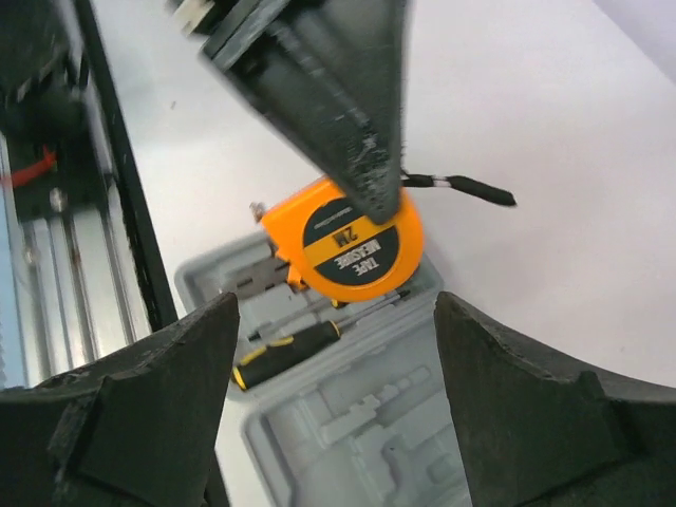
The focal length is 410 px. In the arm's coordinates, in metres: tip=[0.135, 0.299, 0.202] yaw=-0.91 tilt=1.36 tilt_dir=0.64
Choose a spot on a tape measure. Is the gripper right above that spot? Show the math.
Tape measure: pixel (353, 259)
Where the gripper would land: (308, 381)
Offset right in the image ≈ 0.009 m
Offset up in the image ≈ 0.025 m
Image right, in the arm's axes = (cos(yaw), sin(yaw)) = (cos(-0.91), sin(-0.91)) = (0.614, -0.790)
Image up, in the arm's axes = (-sin(yaw), cos(yaw)) = (0.790, 0.614)
Move = offset right · image right + offset up · image up = 0.009 · (0.614, -0.790) + 0.025 · (0.790, 0.614) = (0.025, 0.008) m
New position = tip + move = (0.135, 0.299) + (0.025, 0.008) = (0.160, 0.307) m
Length of the move = √(0.025² + 0.008²) = 0.026 m
Lined up (within 0.02 m)? 0.026 ≥ 0.02, so no
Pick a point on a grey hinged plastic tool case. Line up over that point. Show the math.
Grey hinged plastic tool case: pixel (357, 417)
Where the gripper would land: (308, 381)
Offset right in the image ≈ 0.037 m
Offset up in the image ≈ -0.025 m
Image right, in the arm's axes = (cos(yaw), sin(yaw)) = (cos(-0.91), sin(-0.91)) = (0.614, -0.790)
Image up, in the arm's axes = (-sin(yaw), cos(yaw)) = (0.790, 0.614)
Move = offset right · image right + offset up · image up = 0.037 · (0.614, -0.790) + (-0.025) · (0.790, 0.614) = (0.003, -0.045) m
New position = tip + move = (0.135, 0.299) + (0.003, -0.045) = (0.138, 0.254) m
Length of the move = √(0.003² + (-0.045)²) = 0.045 m
Lined up already (within 0.02 m)? 0.045 ≥ 0.02, so no
